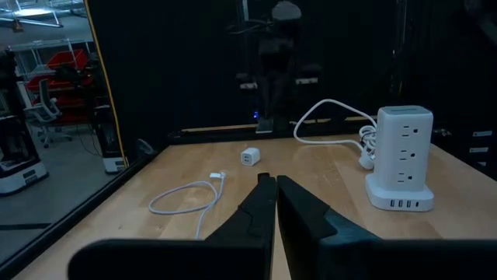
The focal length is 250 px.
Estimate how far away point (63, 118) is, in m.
4.298
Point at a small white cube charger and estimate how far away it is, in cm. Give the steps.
Location: (250, 158)
Edge pixels: (241, 156), (260, 156)
Size in the image = 260 - 241 = 19 px
Actual size: about 4.8 cm
Distance = focal length * actual size / size in the image = 250 * 4.8 / 19 = 63.2 cm
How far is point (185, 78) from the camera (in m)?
1.285
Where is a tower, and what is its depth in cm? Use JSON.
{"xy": [401, 158], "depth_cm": 37.4}
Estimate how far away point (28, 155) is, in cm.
296.9
